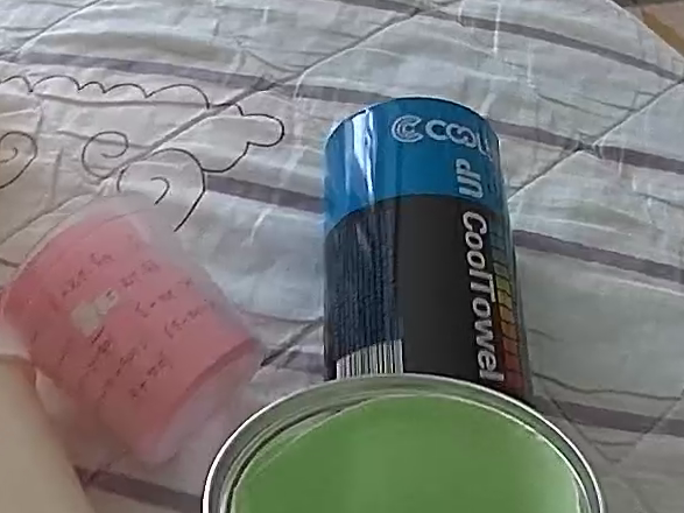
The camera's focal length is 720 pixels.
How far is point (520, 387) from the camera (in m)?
0.201
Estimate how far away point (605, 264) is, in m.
0.281
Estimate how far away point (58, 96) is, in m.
0.287
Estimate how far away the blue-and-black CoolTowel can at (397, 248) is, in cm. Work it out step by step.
Actual span ≈ 6.0 cm
Edge pixels: (323, 248), (514, 248)
Span in pixels = 514 − 323 = 191 px
Distance = focal length × actual span / span in pixels = 720 × 6.0 / 191 = 22.6 cm
